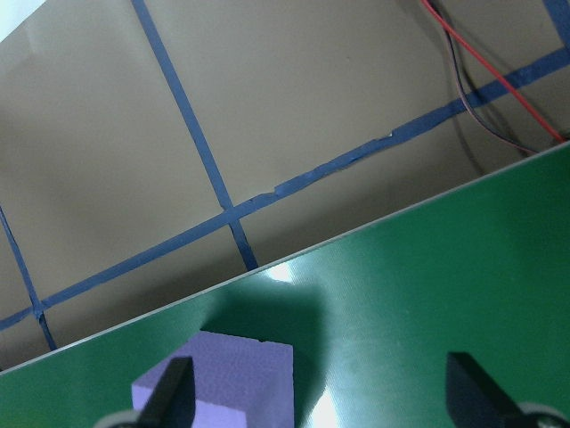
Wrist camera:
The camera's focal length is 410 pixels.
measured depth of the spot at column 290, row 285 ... 9.0 in
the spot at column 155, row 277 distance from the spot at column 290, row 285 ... 6.6 in
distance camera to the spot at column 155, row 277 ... 13.8 in
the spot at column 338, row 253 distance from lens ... 8.5 in
